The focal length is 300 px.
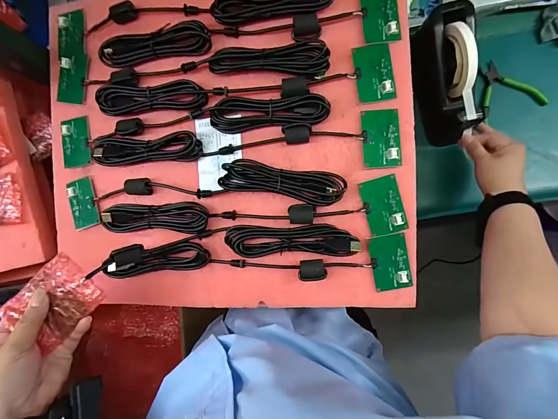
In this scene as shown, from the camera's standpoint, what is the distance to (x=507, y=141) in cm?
45.2

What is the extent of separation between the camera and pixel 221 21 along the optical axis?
1.240ft

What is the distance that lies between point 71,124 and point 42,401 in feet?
1.137

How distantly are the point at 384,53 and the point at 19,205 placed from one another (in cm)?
55.1

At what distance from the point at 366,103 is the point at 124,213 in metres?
0.340

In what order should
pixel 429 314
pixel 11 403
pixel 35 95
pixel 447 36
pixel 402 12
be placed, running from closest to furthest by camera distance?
pixel 11 403
pixel 402 12
pixel 447 36
pixel 35 95
pixel 429 314

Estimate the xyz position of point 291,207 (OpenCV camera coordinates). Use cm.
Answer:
(1.6, -0.3, 37.2)

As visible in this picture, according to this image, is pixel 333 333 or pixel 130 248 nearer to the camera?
pixel 130 248

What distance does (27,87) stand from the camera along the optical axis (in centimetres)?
51.4

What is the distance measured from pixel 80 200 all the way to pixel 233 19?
0.324 m

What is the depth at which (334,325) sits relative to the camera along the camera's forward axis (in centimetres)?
42.8

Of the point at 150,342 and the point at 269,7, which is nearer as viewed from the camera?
the point at 269,7

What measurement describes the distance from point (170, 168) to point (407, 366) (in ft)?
3.717

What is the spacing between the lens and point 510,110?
52.9 cm

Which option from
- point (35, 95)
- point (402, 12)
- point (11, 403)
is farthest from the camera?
point (35, 95)

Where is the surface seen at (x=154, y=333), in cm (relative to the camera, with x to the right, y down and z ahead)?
(-31.3, 31.1, 74.8)

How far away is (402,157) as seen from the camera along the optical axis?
35.5cm

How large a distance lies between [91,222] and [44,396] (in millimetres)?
213

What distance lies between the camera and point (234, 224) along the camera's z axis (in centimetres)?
38.6

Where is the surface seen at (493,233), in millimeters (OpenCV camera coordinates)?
(292, 32, 407)

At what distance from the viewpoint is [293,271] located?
38.7 centimetres

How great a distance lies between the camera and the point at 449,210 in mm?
600

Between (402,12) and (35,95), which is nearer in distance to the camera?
(402,12)
